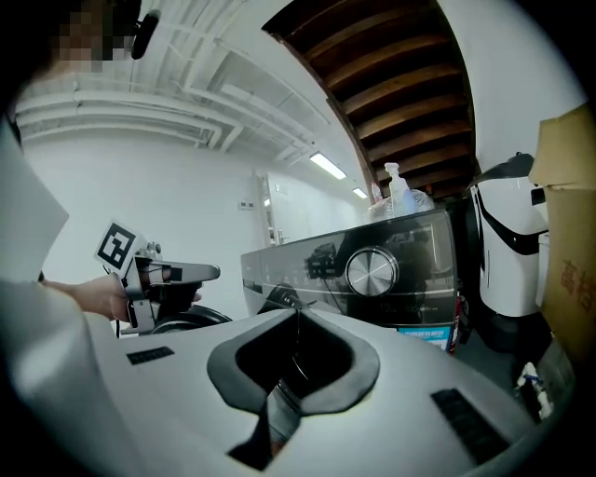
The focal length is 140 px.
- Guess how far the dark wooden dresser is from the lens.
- Not in the image.
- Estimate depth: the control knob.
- 15.6 cm.
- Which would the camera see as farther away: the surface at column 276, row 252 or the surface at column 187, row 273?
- The surface at column 276, row 252.
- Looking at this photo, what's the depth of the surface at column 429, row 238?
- 12.4 cm.
